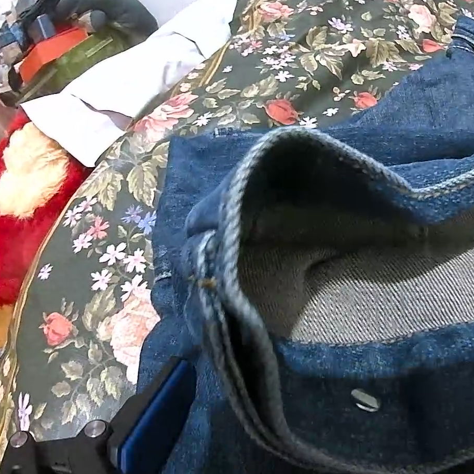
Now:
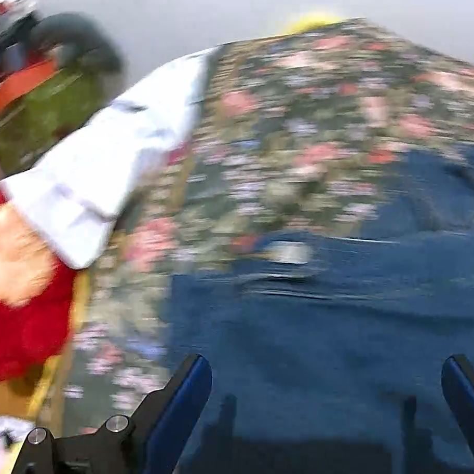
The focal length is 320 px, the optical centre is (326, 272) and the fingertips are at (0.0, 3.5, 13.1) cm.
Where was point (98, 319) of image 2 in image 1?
[90, 193]
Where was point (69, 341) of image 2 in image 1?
[54, 222]
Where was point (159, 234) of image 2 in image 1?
[176, 107]
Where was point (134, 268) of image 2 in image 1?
[143, 139]
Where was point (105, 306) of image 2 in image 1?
[101, 179]
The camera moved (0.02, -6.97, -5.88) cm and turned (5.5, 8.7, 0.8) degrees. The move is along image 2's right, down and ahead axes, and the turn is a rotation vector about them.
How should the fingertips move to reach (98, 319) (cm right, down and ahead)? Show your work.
In image 1: (90, 193)
Lens distortion: too large to triangulate
Depth by eye ≈ 19.9 cm
Right of the camera ≈ -17.6 cm
Down from the camera ≈ 3.6 cm
Offset = (right, down, depth) − fingertips = (-17.6, 3.6, 19.9) − (0.0, 3.5, 13.1) = (-17.6, 0.1, 6.8) cm
Between the fingers? no
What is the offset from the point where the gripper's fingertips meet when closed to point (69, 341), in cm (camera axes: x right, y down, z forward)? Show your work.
In image 1: (54, 222)
Lens distortion: too large to triangulate
Depth by eye ≈ 18.3 cm
Right of the camera ≈ -19.8 cm
Down from the camera ≈ 5.3 cm
Offset = (right, down, depth) − fingertips = (-19.8, 5.3, 18.3) − (0.0, 3.5, 13.1) = (-19.8, 1.8, 5.2) cm
Between the fingers? no
